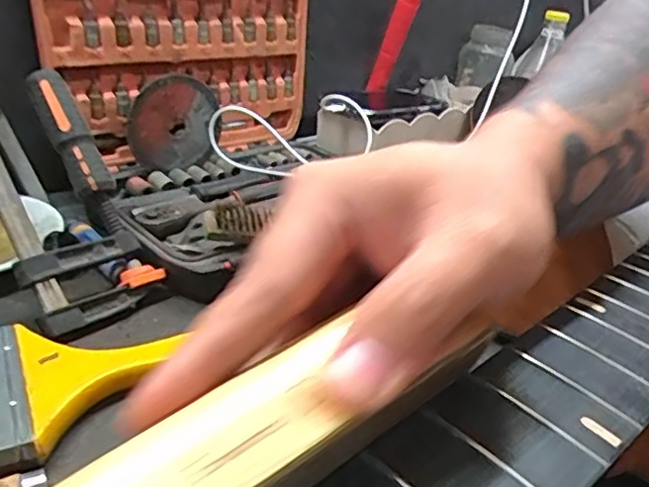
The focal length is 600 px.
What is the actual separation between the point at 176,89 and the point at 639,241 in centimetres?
39.7

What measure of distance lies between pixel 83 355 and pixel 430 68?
2.065 ft

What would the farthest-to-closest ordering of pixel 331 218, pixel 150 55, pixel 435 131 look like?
pixel 435 131, pixel 150 55, pixel 331 218

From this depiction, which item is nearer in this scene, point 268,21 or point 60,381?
point 60,381

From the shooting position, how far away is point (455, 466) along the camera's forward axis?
16.0cm

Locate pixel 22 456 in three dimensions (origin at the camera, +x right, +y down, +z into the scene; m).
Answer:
(-0.136, 0.097, 0.279)

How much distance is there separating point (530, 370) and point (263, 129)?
49.1 centimetres

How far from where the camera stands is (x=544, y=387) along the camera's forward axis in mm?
191

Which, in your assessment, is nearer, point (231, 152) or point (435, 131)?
point (231, 152)

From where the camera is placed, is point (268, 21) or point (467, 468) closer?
point (467, 468)

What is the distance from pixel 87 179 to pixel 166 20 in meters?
0.192

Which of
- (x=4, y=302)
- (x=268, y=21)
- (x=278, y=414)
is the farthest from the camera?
(x=268, y=21)

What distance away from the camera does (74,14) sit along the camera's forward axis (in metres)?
0.498

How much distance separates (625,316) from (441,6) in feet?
2.113

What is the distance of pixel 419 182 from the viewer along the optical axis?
17.7 centimetres

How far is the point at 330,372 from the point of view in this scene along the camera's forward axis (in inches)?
5.80

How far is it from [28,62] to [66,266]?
205 mm

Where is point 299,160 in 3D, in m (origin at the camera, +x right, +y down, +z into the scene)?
(-0.024, -0.083, 0.628)

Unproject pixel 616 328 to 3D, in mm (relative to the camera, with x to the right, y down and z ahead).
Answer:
(113, 33, 223)

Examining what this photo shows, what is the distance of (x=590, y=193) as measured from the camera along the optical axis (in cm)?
24.9

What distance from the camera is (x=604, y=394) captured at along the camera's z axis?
0.191 m

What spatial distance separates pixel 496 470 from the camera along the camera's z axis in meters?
0.159

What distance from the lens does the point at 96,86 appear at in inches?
20.72
